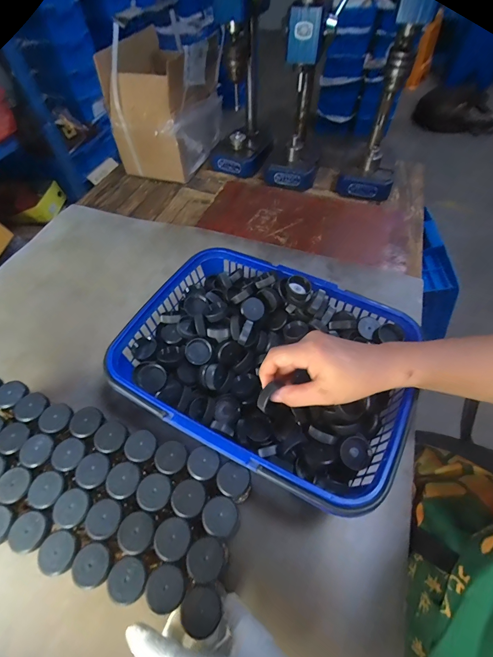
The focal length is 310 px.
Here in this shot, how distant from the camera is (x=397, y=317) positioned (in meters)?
0.41

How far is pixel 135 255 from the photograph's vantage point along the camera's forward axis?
2.030 ft

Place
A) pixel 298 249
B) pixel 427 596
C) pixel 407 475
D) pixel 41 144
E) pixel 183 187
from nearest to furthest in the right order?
pixel 427 596 < pixel 407 475 < pixel 298 249 < pixel 183 187 < pixel 41 144

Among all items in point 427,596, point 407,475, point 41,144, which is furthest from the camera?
point 41,144

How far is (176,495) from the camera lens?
311mm

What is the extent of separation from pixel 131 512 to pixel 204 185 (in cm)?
71.5

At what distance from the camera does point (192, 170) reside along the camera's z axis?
78.5 cm

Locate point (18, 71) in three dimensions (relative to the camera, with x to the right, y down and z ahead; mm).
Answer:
(-762, -860, 1035)

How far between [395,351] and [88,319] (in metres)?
0.46

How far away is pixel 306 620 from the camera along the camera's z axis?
314mm

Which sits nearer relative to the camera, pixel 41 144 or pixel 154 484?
pixel 154 484

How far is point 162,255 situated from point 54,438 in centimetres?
37.7

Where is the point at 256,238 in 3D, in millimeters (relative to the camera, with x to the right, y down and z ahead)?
(20, -184, 630)

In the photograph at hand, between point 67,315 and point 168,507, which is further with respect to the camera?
point 67,315

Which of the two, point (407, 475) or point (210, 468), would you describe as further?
point (407, 475)

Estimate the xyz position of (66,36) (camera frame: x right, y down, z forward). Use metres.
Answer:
(-0.738, -1.198, 1.270)

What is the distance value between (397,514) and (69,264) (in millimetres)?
645

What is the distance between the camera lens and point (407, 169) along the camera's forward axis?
2.541 feet

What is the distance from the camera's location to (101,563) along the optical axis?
28.0 centimetres

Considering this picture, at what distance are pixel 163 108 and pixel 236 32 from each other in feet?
0.65

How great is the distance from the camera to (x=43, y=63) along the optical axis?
127.7cm

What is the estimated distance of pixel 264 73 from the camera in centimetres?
100.7

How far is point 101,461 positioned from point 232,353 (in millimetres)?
195
